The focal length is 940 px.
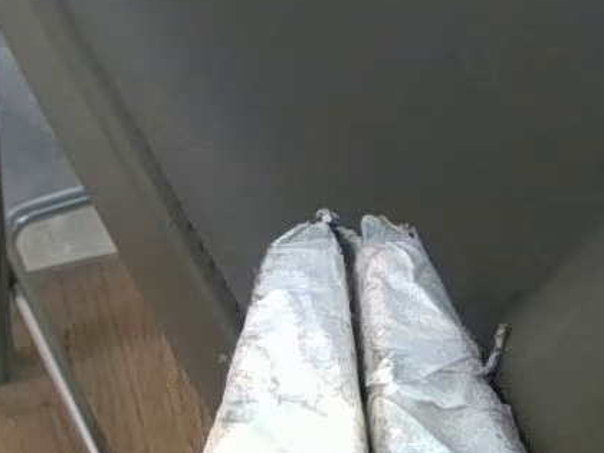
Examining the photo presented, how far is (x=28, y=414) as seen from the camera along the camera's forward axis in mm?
759

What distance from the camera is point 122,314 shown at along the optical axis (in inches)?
32.62

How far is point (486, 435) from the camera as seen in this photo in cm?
9.6

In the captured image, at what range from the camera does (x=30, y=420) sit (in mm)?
756

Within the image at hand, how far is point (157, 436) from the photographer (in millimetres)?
772
